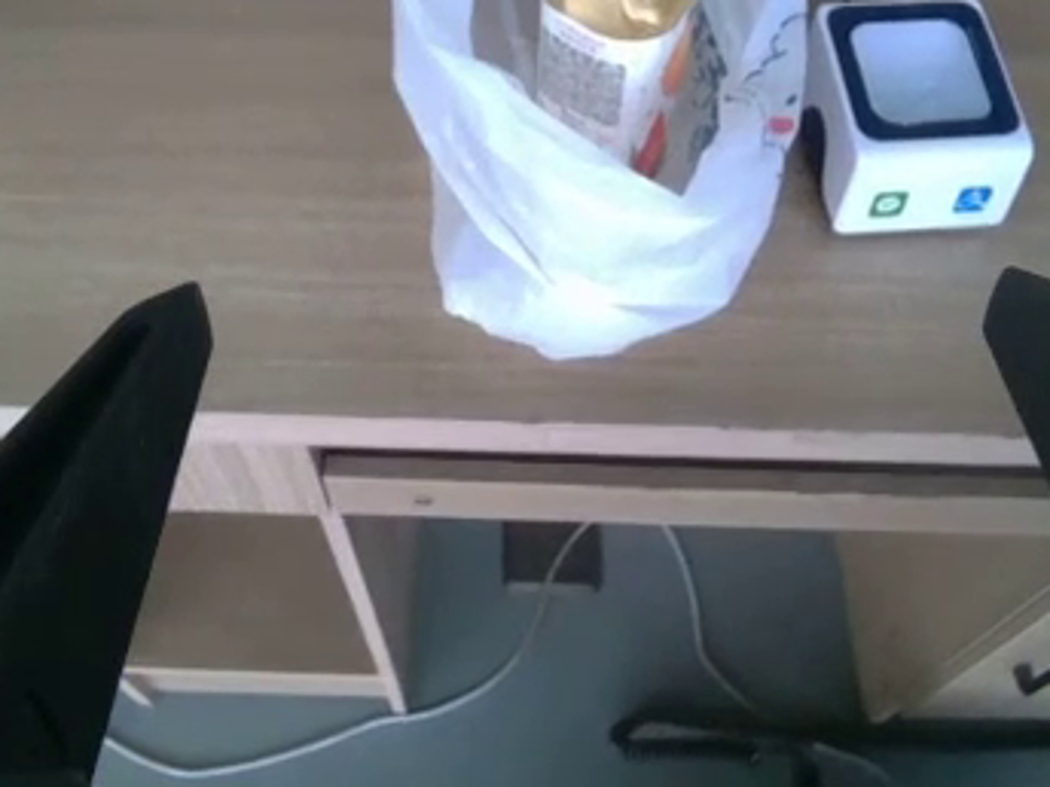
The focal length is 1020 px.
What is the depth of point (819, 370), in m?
0.491
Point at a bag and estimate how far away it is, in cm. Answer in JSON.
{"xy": [563, 184], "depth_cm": 38.6}
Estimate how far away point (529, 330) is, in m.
0.457
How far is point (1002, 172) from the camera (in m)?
0.510
